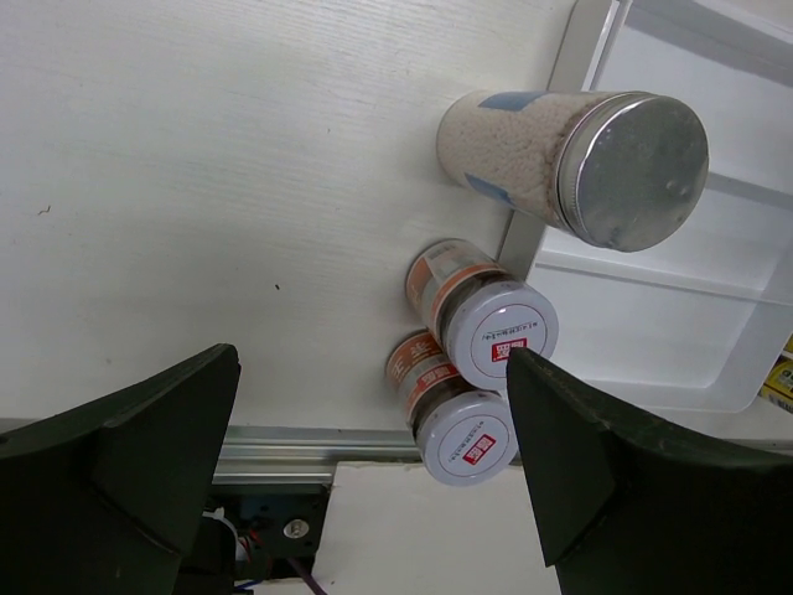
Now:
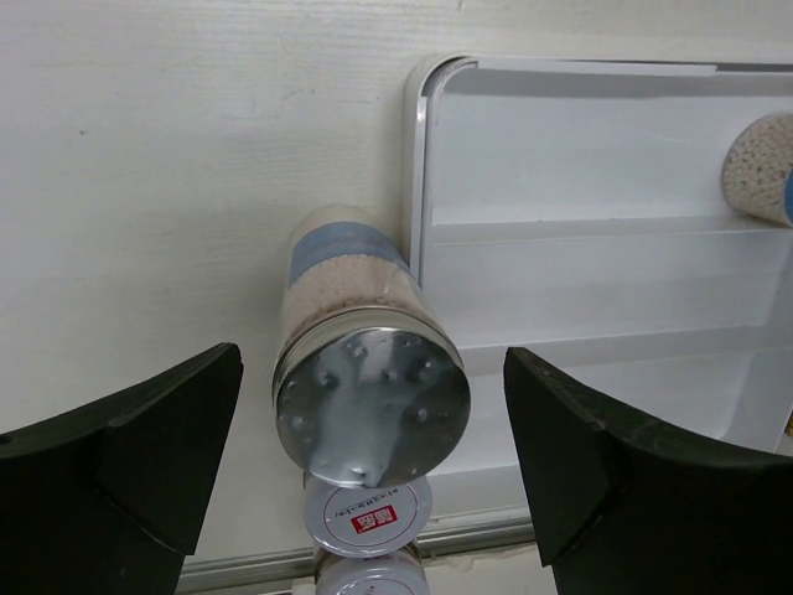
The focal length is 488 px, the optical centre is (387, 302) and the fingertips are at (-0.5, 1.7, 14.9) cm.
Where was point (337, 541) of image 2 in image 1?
[474, 366]
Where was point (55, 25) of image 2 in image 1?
out of view
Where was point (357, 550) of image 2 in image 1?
[487, 379]
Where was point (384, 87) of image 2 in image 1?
[558, 1]
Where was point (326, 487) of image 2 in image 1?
[484, 309]
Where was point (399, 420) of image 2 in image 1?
[653, 188]
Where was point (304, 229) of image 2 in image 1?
[476, 98]
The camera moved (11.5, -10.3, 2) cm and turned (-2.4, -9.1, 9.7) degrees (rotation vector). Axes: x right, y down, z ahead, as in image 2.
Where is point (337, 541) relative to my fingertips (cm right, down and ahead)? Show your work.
Match in image 1: (474, 366)
Lens distortion: small
With the camera's turn undone = (474, 366) rotated by (2.4, 9.1, -9.7) degrees = (565, 325)
Shift in x = 565 − 337 = 228 px
Pixels from centre = 565 − 387 = 178 px
Depth = (focal length × move right − pixels from centre × move ahead) / shift = (488 × 11.5 − 178 × 2) / 228 = (5612 − 356) / 228 = 5256 / 228 = 23.1 cm
Right of the camera = (x − centre x) × depth / focal length = (337 − 387) × 23.1 / 488 = -2.4 cm
Down from the camera = (y − centre y) × depth / focal length = (541 − 302) × 23.1 / 488 = 11.3 cm
From the fingertips = (right, down, depth) − fingertips = (-2.4, 11.3, 23.1) − (-0.5, 1.7, 14.9) = (-1.9, 9.6, 8.2) cm
Between the fingers? no
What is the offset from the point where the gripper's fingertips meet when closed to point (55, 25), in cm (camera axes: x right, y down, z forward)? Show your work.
Match in image 1: out of view, so can't triangulate
Depth by eye ≈ 21.2 cm
Right of the camera ≈ -14.6 cm
Down from the camera ≈ -12.2 cm
From the fingertips = (right, down, depth) − fingertips = (-14.6, -12.2, 21.2) − (-0.5, 1.7, 14.9) = (-14.1, -13.9, 6.3) cm
Between the fingers? no
